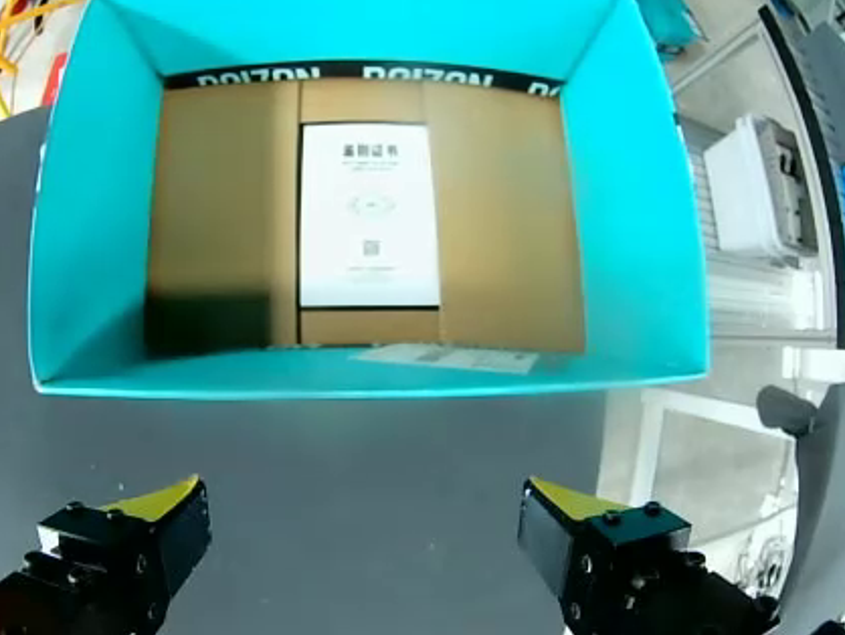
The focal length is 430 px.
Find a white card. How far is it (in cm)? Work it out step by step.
Location: (366, 213)
Edge pixels: (300, 216), (435, 216)
Apparent span = 435 - 300 = 135 px
Actual span ≈ 11.3 cm
Distance from the camera = focal length · actual span / apparent span = 430 · 11.3 / 135 = 36.0 cm
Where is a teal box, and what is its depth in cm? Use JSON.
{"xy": [366, 41], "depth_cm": 28.6}
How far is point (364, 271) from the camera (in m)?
0.345
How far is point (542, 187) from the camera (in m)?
0.344
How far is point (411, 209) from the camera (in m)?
0.345
